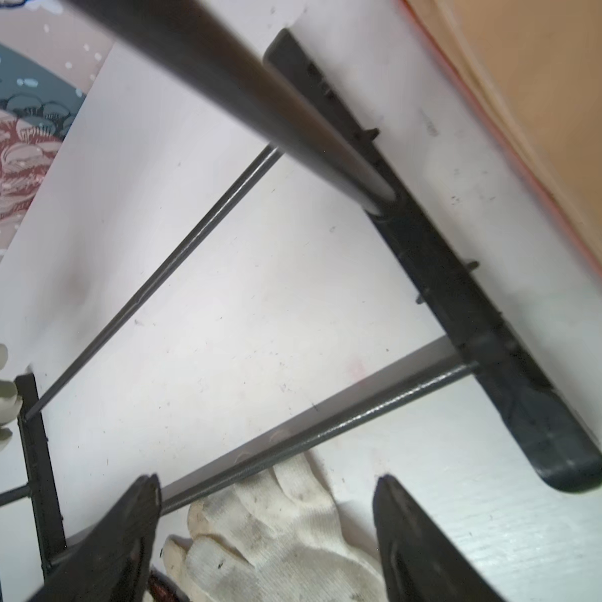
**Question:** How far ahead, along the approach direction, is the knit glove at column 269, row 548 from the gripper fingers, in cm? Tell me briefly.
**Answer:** The knit glove at column 269, row 548: 8.7 cm.

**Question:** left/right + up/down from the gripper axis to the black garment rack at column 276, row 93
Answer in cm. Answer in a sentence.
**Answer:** It's 0.3 cm to the right and 9.4 cm up in the gripper's frame.

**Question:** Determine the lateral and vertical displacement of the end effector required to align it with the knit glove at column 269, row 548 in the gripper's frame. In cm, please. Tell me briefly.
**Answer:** Just 0.4 cm to the right and 18.4 cm down.

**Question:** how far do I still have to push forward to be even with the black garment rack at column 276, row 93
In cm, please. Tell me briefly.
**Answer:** About 4.9 cm.

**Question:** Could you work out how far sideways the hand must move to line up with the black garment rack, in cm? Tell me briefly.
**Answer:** 0.3 cm to the right, more or less.

